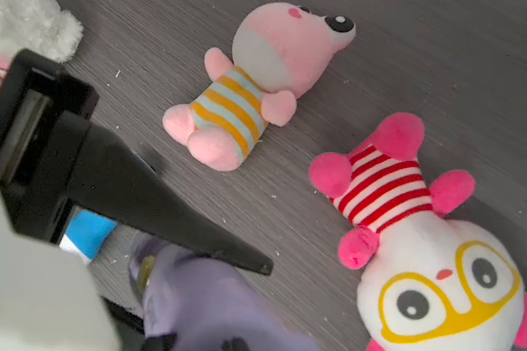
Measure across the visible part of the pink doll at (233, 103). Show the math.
Real span ≈ 17.7 cm
Endpoints: (193, 155), (308, 10)
Span in the image = √((308 − 193)² + (155 − 10)²) = 185 px
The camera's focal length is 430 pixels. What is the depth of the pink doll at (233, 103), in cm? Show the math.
Distance = focal length × real span / span in the image = 430 × 17.7 / 185 = 41.1 cm
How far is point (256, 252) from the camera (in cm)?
14.8
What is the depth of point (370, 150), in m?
0.395
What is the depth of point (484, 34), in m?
0.476
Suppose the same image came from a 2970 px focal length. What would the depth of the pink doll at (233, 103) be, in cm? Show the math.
Distance = focal length × real span / span in the image = 2970 × 17.7 / 185 = 284.2 cm
